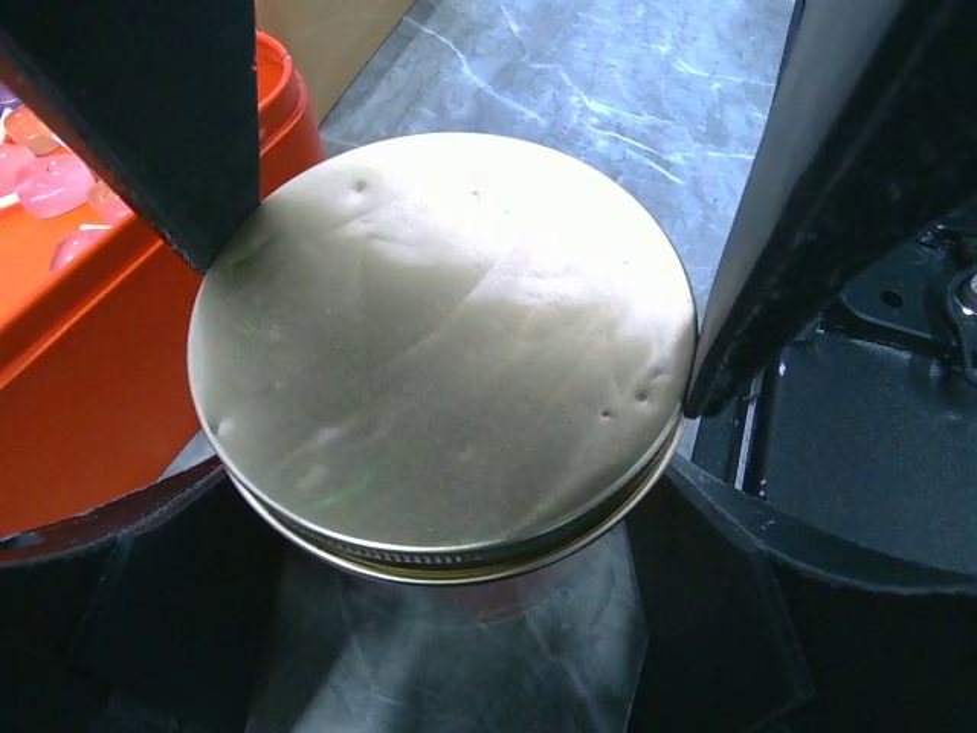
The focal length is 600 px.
What left-right shift would put the TCP in line with the orange tray @ (x=96, y=411)?
left 75 mm
Give me the fingertip distance to the gold-lidded jar @ (x=443, y=332).
62 mm
What's the z-distance of the orange tray @ (x=96, y=411) from the camera?
122 mm
